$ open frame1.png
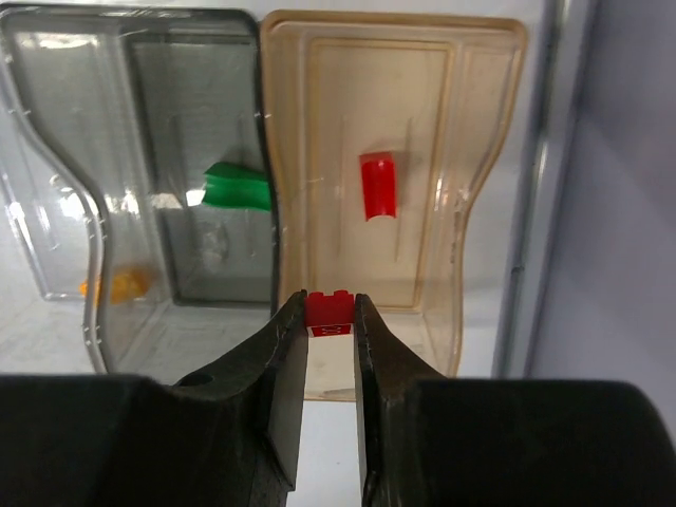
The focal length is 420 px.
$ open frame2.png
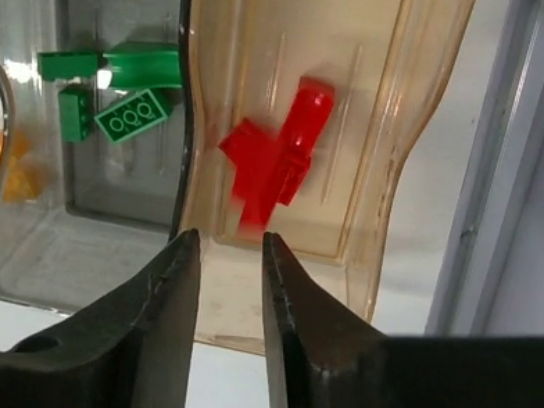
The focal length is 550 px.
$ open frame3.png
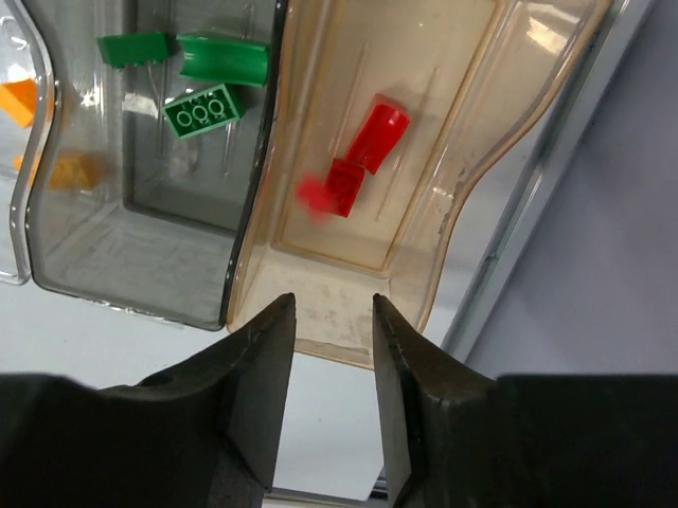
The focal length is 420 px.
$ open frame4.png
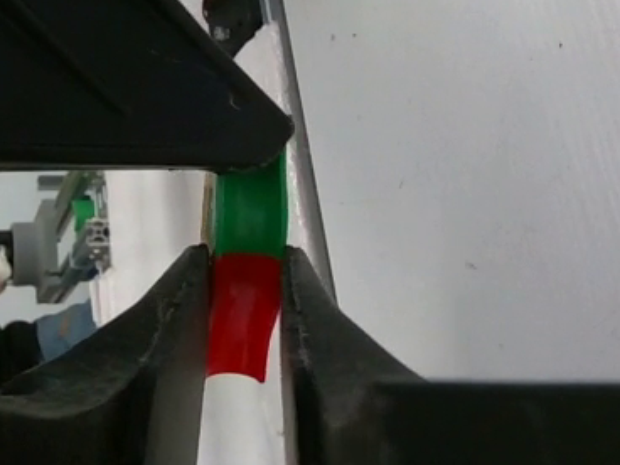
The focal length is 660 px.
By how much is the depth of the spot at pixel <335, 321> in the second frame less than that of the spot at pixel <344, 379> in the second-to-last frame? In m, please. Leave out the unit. 0.205
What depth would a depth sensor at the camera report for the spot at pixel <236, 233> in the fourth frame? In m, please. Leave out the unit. 0.143
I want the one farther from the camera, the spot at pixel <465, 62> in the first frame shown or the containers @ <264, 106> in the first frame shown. spot at pixel <465, 62> in the first frame shown
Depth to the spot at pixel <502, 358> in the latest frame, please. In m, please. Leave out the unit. 0.271
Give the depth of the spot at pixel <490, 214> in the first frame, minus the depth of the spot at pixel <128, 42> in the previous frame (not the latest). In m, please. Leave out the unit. 0.057
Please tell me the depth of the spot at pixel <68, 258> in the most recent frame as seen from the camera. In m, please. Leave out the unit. 0.993
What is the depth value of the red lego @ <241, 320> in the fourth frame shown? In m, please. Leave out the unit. 0.151
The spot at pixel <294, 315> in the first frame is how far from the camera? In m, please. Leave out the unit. 0.120
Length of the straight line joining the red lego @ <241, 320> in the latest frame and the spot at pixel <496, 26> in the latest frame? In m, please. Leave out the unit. 0.177
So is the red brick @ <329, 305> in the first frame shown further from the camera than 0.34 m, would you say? no
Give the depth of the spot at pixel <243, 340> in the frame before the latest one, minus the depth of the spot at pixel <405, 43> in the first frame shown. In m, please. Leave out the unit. -0.081
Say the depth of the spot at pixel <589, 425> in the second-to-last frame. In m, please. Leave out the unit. 0.031
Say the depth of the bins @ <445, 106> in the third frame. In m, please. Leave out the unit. 0.184
